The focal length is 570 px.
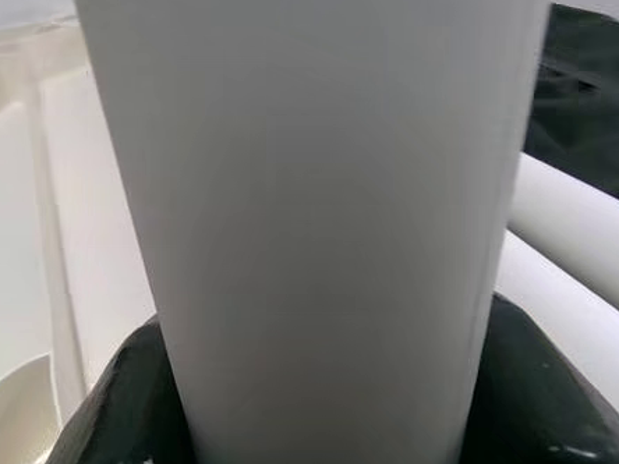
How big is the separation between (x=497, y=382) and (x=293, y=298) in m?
0.027

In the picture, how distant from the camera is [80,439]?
0.193 feet

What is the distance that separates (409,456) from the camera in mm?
60

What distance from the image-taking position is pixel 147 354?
0.068 meters

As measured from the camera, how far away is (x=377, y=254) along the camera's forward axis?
0.172ft

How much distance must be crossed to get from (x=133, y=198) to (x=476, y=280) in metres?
0.035

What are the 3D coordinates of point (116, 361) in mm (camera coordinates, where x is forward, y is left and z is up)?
(73, 26, -17)

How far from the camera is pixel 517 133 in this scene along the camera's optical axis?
0.182 ft

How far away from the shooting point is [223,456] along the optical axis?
63 millimetres

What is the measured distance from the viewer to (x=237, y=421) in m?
0.059

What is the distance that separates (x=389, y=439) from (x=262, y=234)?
2.6 cm

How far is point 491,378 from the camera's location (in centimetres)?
6.4

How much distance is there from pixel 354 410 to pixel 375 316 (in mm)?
10

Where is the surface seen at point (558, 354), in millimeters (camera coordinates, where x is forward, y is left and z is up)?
(68, -29, -15)

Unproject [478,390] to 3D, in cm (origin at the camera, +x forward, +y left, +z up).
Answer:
(6.5, -1.9, -1.8)

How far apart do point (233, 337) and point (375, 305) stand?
1.4 cm

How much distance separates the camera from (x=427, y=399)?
5.8 cm
